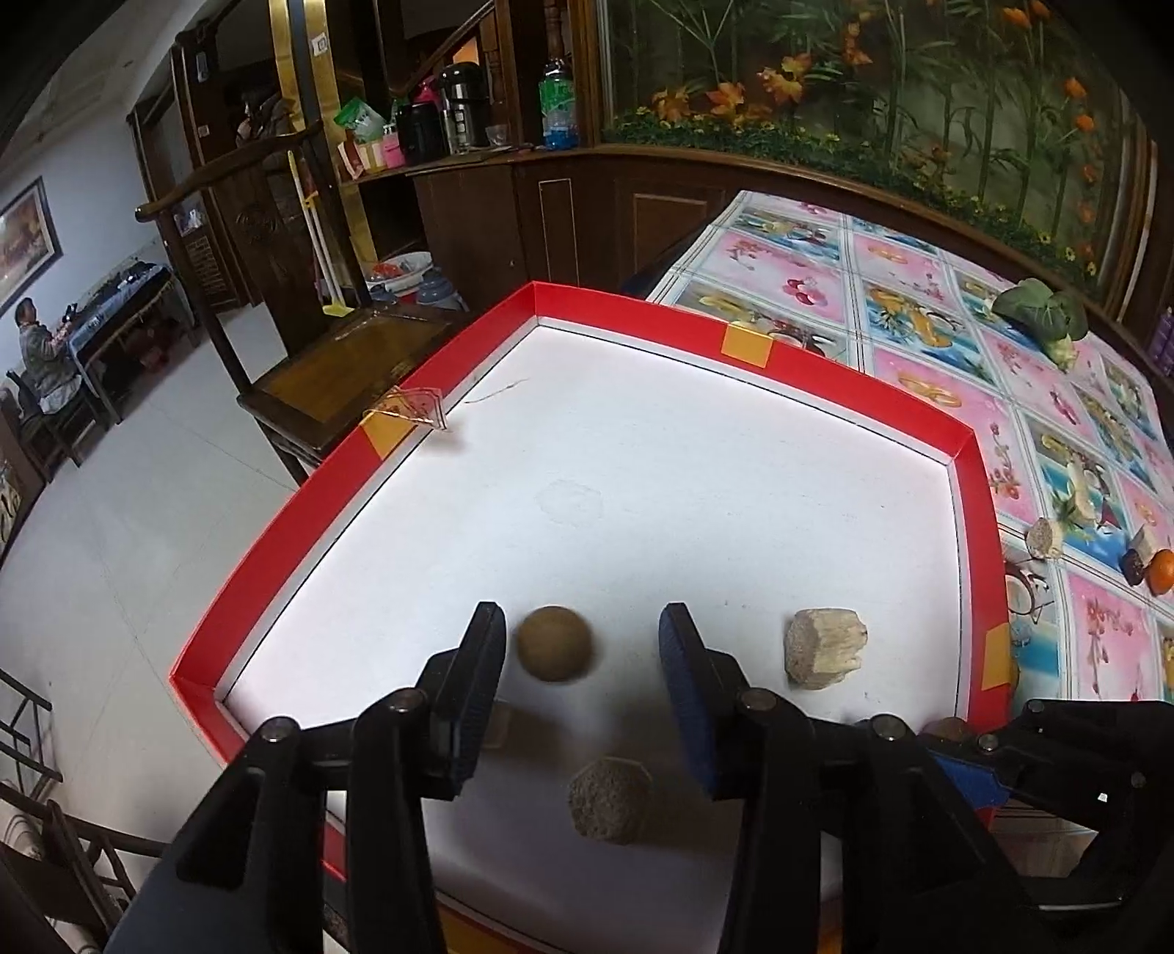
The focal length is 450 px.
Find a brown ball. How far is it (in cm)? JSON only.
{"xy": [552, 637], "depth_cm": 12.5}
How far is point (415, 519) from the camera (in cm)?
17.1
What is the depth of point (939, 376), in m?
0.247
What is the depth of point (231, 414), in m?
1.622
